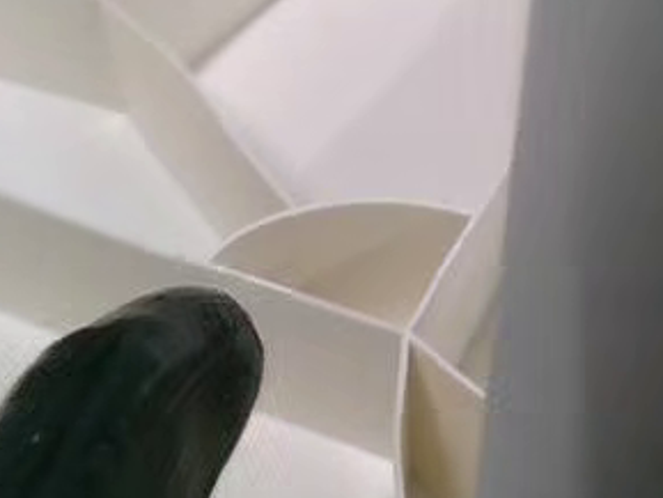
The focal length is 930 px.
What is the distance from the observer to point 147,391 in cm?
7.8

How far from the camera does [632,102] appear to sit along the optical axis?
54 mm

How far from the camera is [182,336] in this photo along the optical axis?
3.61 inches

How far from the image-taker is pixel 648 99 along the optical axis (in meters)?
0.053

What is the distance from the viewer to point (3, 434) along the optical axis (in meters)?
0.077
